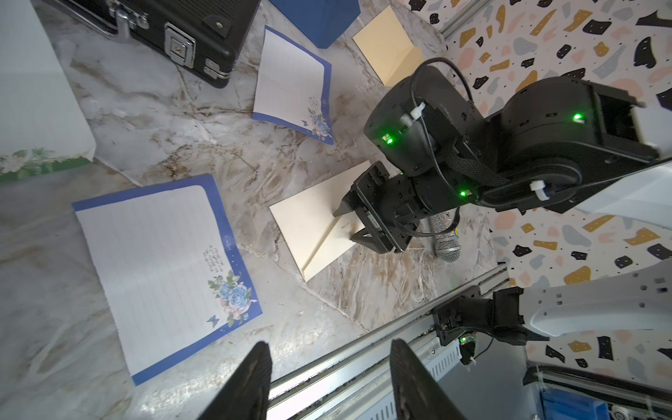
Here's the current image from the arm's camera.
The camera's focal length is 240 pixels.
Can you tell how far the point at (344, 363) is from the camera?
a. 346 millimeters
b. 666 millimeters
a.
Estimate the camera's range to the point at (142, 70).
a. 56 millimeters
b. 26 millimeters
c. 120 millimeters
d. 256 millimeters
d.
Depth estimate for the point at (412, 338), please.
a. 1153 millimeters
b. 267 millimeters
c. 708 millimeters
d. 435 millimeters
d.
Taking depth into account, what's the distance between the point at (142, 70) and the point at (412, 338)?
a. 289 millimeters
b. 535 millimeters
b.
From the camera, how far is the point at (582, 30)?
a. 343 millimeters
b. 563 millimeters
b.
Tell me: the point at (538, 98) or the point at (91, 328), which is nearer the camera?
a. the point at (91, 328)
b. the point at (538, 98)
b.
Q: distance between the point at (538, 98) and the point at (582, 30)?
a. 688 millimeters
b. 203 millimeters
c. 458 millimeters
d. 305 millimeters
a.
